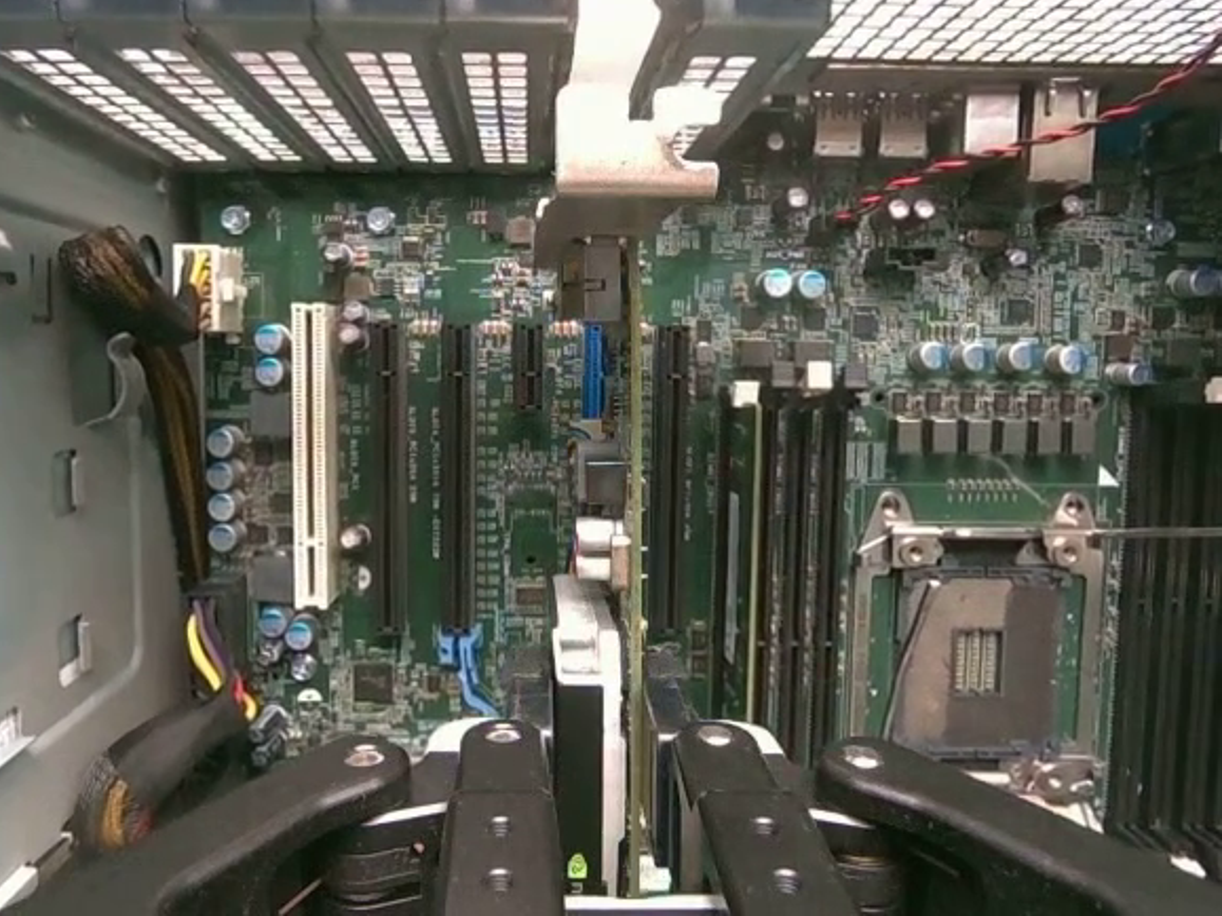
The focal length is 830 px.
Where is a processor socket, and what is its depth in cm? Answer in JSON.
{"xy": [982, 655], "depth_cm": 25.0}
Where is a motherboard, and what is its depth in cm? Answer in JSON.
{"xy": [486, 241], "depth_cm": 24.1}
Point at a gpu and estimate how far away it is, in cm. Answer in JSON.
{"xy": [585, 672], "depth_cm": 13.1}
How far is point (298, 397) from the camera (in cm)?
22.9
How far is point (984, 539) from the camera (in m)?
0.247
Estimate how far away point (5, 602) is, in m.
0.164
